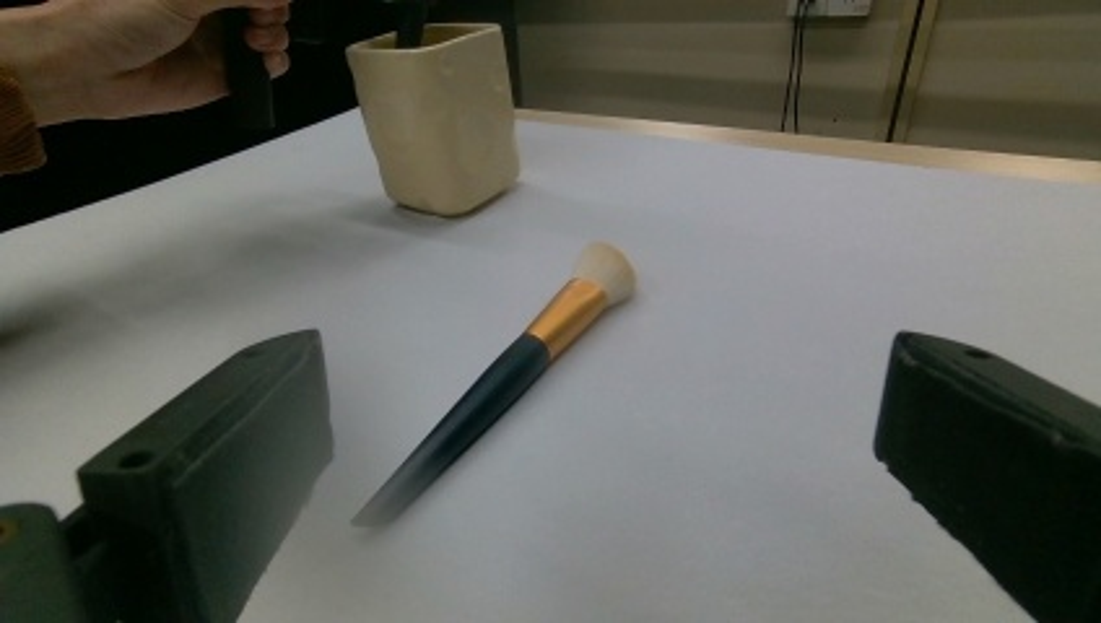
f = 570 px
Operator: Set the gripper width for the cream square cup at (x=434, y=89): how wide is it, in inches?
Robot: approximately 3.9 in
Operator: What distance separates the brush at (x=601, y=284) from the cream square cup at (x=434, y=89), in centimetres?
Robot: approximately 16.2 cm
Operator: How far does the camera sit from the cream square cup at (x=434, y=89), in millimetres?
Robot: approximately 332 mm
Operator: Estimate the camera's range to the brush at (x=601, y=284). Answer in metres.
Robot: approximately 0.269 m
